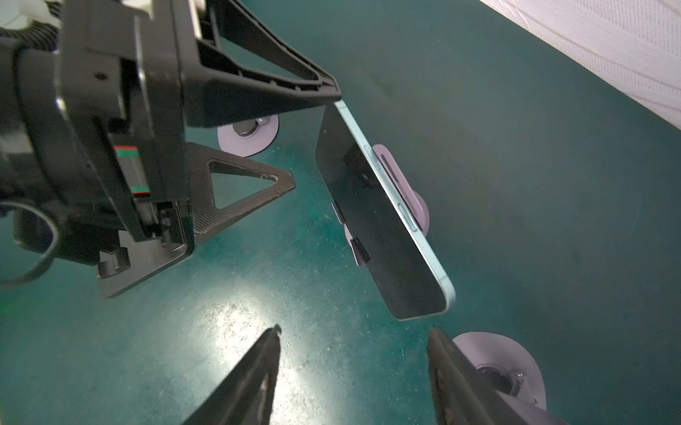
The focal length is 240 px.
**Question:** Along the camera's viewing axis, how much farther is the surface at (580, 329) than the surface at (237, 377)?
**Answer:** 5.4 inches.

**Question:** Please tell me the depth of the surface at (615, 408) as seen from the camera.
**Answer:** 7.3 inches.

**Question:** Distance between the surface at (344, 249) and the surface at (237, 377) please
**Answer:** 7.3 inches.

